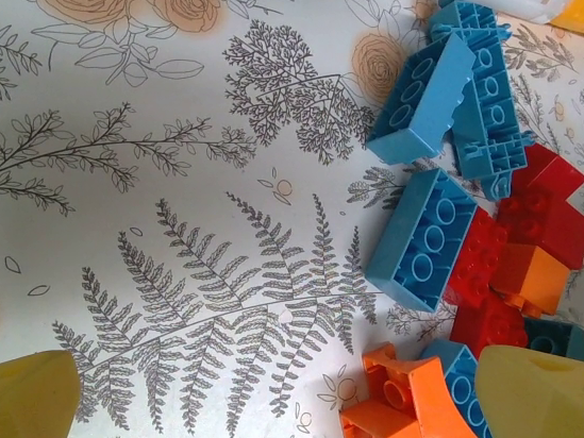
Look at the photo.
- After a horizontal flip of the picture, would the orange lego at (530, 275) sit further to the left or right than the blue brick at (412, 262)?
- Left.
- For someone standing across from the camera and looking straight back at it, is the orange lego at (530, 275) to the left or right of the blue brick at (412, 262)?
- Left.
